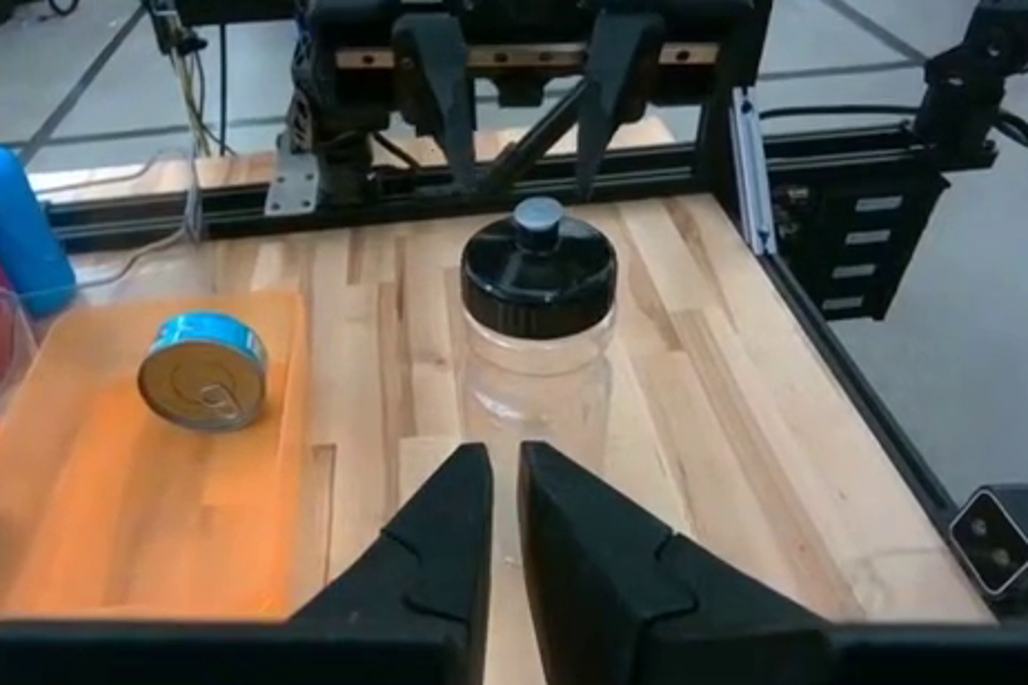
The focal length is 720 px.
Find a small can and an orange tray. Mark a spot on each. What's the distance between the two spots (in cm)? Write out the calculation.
Small can: pixel (203, 365), depth ~ 48.3 cm
Orange tray: pixel (125, 521), depth ~ 46.8 cm
Offset in the image plane ~ 11.2 cm
Depth offset = 48.3 - 46.8 = 1.5 cm
Total distance = sqrt(offset in the image plane**2 + depth offset**2) = sqrt(11.2**2 + 1.5**2) = 11.3 cm
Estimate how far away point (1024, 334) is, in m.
1.741
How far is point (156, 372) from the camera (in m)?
0.482
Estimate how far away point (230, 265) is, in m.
0.680
